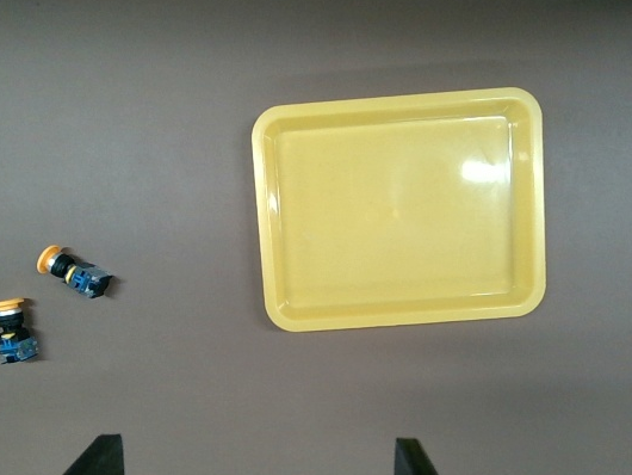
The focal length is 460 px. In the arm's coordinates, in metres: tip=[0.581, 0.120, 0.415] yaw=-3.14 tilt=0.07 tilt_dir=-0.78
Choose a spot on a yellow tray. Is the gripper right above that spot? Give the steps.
Yellow tray: at (401, 203)
Going straight down, the gripper lands at: (298, 304)
Offset right in the picture ~ 0.126 m
Offset up in the picture ~ 0.124 m
Picture right, in the arm's axes = (cos(yaw), sin(yaw)) = (cos(-3.14), sin(-3.14)) = (-1.000, -0.002)
Picture up, in the arm's axes = (-sin(yaw), cos(yaw)) = (0.002, -1.000)
Move = offset right * picture right + offset up * picture up = 0.126 * (-1.000, -0.002) + 0.124 * (0.002, -1.000) = (-0.126, -0.124) m
Target = tip + move = (0.581, 0.120) + (-0.126, -0.124) = (0.455, -0.004) m
Distance to move = sqrt((-0.126)**2 + (-0.124)**2) = 0.177 m
Lined up (within 0.02 m)? 0.177 >= 0.02, so no
